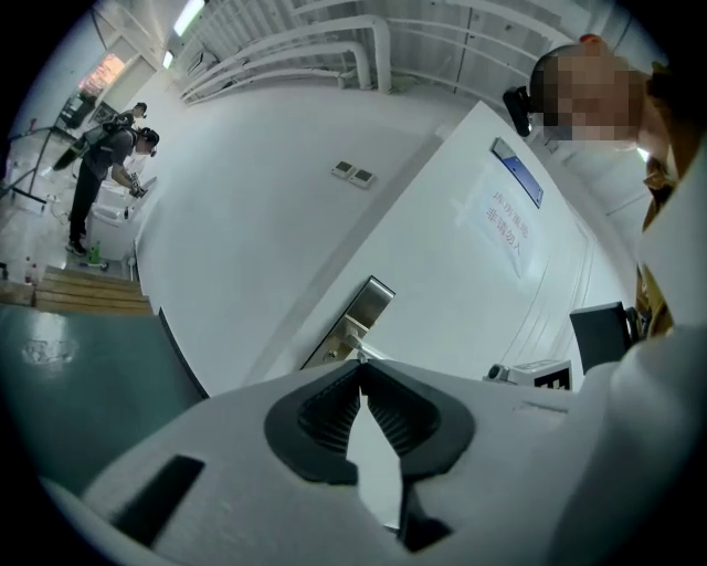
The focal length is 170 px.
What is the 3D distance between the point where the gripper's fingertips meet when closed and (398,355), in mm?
312

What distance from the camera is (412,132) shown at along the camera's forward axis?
0.68 m

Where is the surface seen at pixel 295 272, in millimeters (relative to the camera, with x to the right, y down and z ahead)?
(-260, -36, 694)

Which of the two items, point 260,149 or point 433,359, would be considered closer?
point 433,359

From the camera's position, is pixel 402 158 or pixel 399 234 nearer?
pixel 399 234

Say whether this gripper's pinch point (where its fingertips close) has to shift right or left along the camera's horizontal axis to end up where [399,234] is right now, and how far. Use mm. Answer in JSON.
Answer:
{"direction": "right", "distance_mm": 92}

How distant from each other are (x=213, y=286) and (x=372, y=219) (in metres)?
0.89

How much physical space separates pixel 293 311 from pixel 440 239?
63.4 centimetres

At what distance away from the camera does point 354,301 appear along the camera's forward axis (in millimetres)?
360

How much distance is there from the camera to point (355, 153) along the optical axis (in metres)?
0.69

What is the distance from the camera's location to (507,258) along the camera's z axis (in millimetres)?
390

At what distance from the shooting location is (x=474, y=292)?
1.265 ft

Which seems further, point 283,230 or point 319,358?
point 283,230

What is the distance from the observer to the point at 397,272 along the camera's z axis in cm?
37.1

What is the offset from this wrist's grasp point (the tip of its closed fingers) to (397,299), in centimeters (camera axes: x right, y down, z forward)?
(8.7, -1.2, 26.3)

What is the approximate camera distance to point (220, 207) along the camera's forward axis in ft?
2.58

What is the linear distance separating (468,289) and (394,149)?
72.5 centimetres

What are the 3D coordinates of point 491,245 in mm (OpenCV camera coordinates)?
(376, -97, 384)

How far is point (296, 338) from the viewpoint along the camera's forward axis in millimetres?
362

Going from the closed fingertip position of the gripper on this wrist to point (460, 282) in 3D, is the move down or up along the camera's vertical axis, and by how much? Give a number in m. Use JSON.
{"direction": "up", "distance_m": 0.049}

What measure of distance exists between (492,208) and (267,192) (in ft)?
3.13

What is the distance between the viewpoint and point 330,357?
36.0cm

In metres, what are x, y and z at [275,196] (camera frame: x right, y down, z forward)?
(-0.399, -0.422, 0.732)

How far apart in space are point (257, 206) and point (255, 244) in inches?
8.44

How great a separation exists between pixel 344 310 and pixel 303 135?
102.0 cm
